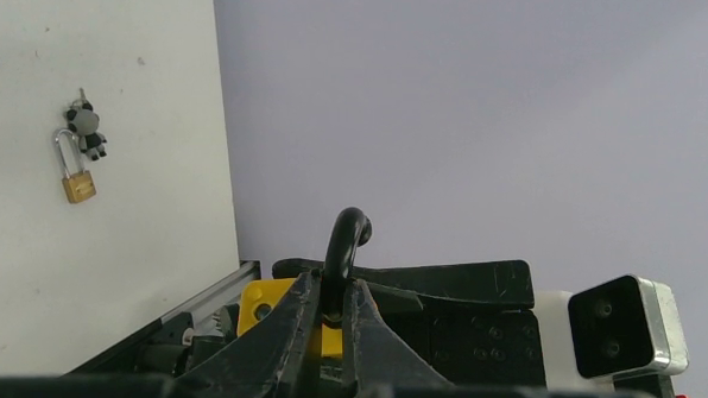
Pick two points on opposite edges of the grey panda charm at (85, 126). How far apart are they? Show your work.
True span ≈ 5.9 cm
Endpoints: (72, 103), (102, 156)
Apparent span = √((102 - 72)² + (156 - 103)²) = 61 px
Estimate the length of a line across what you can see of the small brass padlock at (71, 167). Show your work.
True span ≈ 7.3 cm
Endpoints: (58, 130), (84, 200)
Apparent span = √((84 - 58)² + (200 - 130)²) = 75 px
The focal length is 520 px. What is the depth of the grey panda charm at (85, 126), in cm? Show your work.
Depth = focal length × true span / apparent span = 520 × 5.9 / 61 = 50.3 cm
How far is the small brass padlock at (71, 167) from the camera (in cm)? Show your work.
Depth = focal length × true span / apparent span = 520 × 7.3 / 75 = 50.6 cm
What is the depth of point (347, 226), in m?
0.139
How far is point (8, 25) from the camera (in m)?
0.451
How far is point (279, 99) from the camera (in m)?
0.823
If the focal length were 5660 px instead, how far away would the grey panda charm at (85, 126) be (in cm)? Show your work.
Depth = focal length × true span / apparent span = 5660 × 5.9 / 61 = 547.4 cm
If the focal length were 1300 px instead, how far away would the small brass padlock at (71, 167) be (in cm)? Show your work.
Depth = focal length × true span / apparent span = 1300 × 7.3 / 75 = 126.5 cm
